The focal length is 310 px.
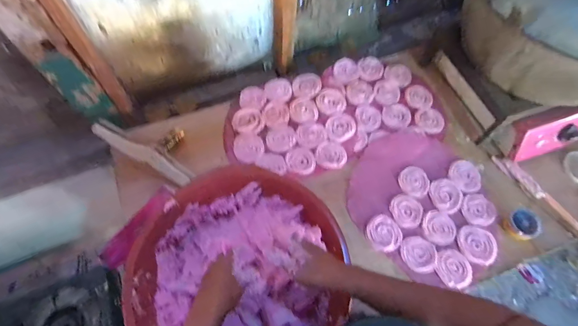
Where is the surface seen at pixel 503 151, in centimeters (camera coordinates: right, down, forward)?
(55.0, -3.0, 78.5)

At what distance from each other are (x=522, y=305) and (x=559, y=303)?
0.174 meters

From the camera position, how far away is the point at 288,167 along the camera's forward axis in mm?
763

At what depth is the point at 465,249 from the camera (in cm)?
68.2

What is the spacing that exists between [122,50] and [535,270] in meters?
1.983

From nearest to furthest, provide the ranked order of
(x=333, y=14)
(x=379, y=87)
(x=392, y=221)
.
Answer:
(x=392, y=221) → (x=379, y=87) → (x=333, y=14)

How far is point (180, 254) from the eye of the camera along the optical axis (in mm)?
632

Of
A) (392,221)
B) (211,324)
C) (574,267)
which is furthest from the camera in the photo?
(574,267)

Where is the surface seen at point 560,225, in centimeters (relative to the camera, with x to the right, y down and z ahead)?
(62.5, 14.5, 70.6)

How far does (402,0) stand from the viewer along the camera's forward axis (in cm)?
104.3

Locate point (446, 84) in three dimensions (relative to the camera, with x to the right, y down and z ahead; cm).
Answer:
(45.9, -22.9, 89.4)

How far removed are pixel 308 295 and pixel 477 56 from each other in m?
0.651

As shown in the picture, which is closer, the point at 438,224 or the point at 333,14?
the point at 438,224

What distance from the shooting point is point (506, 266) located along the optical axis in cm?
67.8

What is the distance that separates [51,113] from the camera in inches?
32.92

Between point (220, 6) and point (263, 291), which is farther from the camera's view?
point (220, 6)

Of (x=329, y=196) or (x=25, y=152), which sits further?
(x=25, y=152)

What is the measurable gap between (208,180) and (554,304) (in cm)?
181.5

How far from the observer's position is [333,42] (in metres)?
1.066

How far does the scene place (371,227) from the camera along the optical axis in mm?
703

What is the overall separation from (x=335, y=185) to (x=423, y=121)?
12.22 inches

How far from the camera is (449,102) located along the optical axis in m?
0.884

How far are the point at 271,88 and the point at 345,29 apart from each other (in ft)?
1.266
